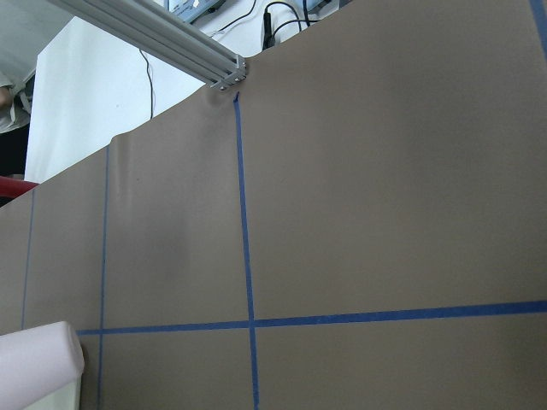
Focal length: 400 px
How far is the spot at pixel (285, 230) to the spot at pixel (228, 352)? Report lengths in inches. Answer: 7.6
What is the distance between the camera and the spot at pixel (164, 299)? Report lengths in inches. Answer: 26.2
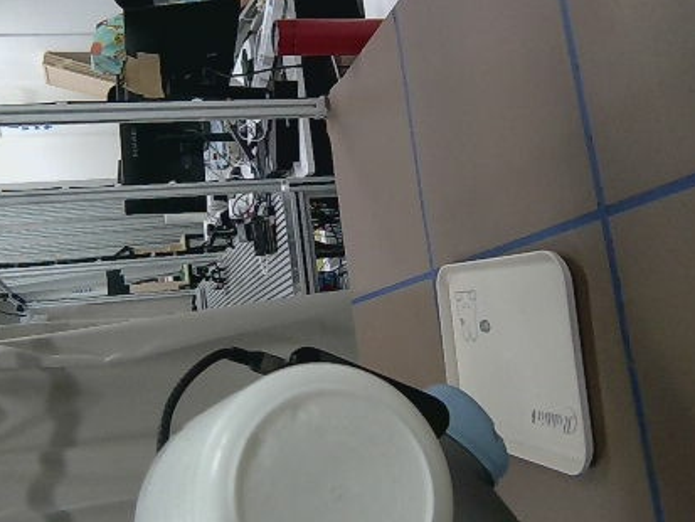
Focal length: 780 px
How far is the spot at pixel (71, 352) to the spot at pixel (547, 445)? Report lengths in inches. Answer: 53.5
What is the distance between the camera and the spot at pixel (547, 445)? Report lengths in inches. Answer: 32.7
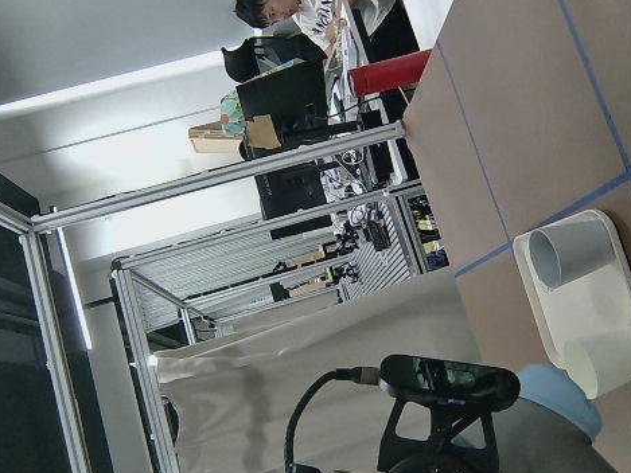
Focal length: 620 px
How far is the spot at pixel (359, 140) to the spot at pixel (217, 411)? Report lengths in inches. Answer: 39.6
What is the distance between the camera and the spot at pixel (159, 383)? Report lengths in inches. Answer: 77.5
